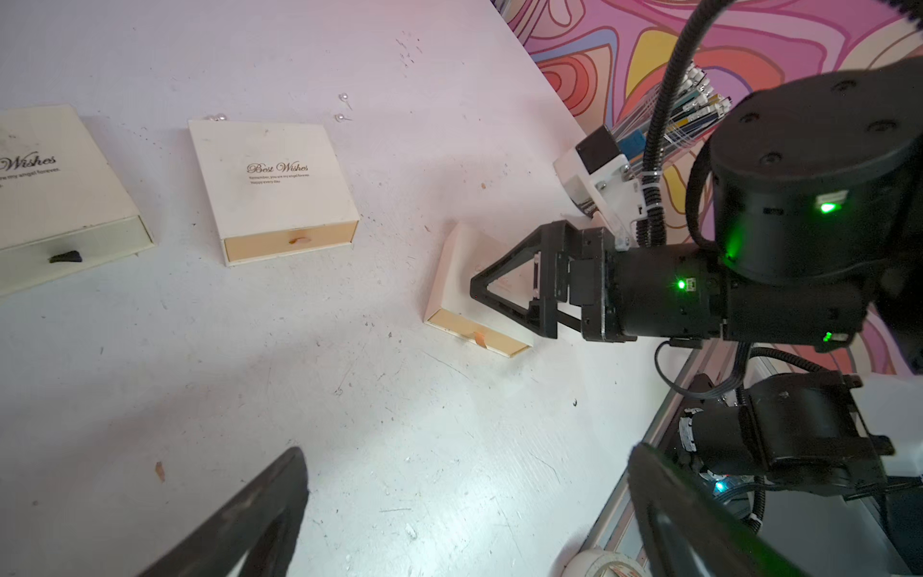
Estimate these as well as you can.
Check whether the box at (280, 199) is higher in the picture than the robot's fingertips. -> Yes.
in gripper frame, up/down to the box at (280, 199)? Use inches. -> Estimate: 1.4 inches up.
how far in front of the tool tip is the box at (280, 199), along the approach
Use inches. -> About 6.6 inches along the axis.
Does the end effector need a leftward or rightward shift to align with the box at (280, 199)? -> I'm going with left.
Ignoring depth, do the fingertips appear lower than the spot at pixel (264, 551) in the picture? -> No.
